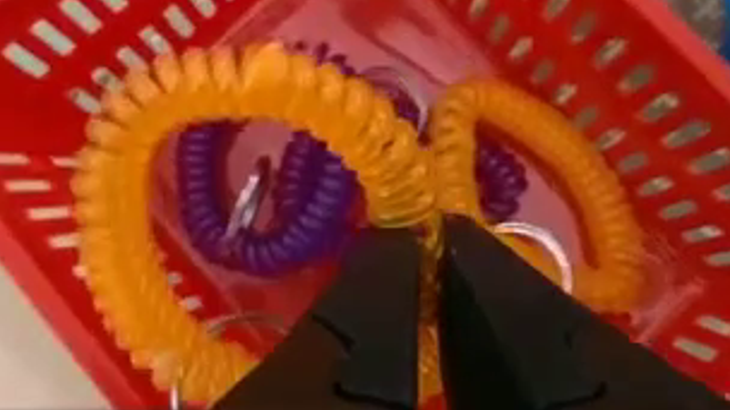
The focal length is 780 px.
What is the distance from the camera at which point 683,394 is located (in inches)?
2.52

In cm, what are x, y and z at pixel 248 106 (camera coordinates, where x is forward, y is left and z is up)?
(11.4, 1.7, 1.5)

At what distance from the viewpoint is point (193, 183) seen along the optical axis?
17.5 centimetres

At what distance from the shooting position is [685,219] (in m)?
0.172

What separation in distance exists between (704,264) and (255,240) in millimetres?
101

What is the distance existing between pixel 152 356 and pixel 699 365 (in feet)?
0.368

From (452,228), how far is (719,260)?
3.90 inches

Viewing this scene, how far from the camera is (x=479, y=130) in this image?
17.9 cm

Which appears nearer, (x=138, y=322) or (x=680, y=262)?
(x=138, y=322)

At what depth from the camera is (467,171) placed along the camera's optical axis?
0.543ft

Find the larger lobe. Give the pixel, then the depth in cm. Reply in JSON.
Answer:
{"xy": [111, 255], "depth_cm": 11.8}

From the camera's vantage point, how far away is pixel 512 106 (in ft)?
0.573

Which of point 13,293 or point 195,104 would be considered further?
point 13,293

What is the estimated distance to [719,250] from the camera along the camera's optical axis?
170 millimetres

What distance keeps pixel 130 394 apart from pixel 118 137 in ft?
0.138

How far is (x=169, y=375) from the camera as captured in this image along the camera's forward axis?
0.119 metres

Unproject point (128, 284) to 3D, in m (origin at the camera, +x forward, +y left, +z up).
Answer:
(0.118, 0.035, -0.012)

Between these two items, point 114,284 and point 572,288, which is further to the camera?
point 572,288
